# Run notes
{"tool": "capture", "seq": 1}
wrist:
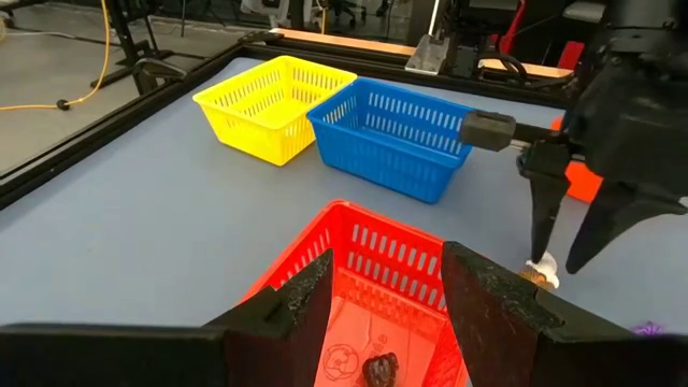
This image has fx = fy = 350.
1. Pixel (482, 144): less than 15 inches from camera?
Yes.
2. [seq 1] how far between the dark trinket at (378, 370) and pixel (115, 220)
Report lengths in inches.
9.9 inches.
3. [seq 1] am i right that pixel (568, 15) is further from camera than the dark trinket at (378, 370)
Yes.
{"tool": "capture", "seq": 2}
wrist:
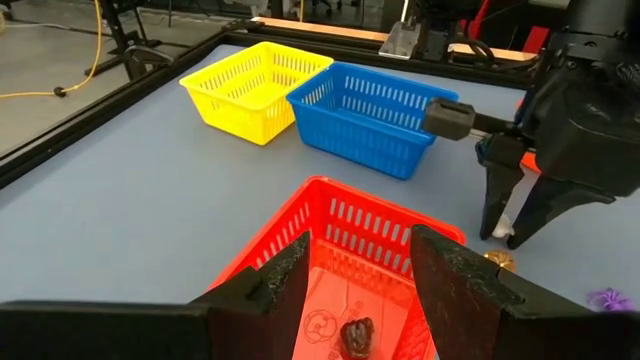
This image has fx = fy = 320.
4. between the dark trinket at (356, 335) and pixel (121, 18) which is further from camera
Pixel (121, 18).
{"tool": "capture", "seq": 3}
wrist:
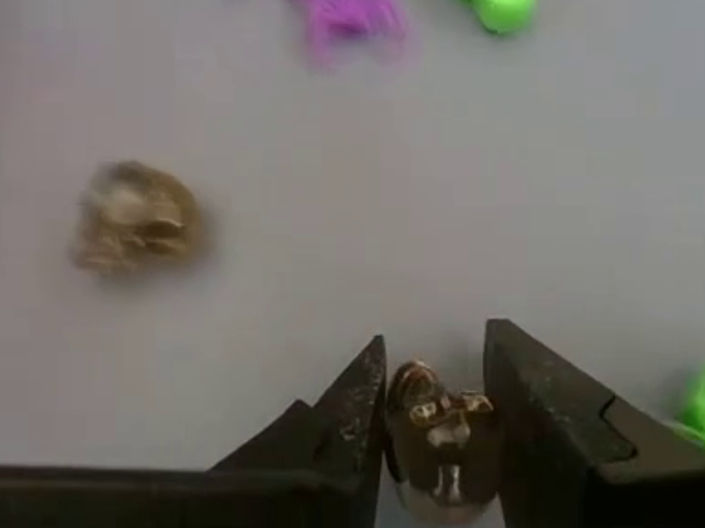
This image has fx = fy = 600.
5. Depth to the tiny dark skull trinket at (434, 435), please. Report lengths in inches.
3.7 inches.
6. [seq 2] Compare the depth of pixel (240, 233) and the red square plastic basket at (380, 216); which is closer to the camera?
The red square plastic basket at (380, 216).
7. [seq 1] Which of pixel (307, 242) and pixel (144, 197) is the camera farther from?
Pixel (144, 197).
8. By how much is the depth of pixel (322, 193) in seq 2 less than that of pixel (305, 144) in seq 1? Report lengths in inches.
5.5 inches.
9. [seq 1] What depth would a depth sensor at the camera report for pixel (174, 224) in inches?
11.7 inches.
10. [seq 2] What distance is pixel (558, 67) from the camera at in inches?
7.7 inches.
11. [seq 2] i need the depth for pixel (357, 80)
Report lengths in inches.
15.4 inches.
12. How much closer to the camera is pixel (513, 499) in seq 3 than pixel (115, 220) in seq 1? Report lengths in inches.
8.8 inches.
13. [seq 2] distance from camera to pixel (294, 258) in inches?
3.2 inches.
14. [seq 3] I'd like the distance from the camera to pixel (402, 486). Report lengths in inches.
3.8 inches.
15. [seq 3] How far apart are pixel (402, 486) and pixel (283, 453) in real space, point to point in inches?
1.6 inches.
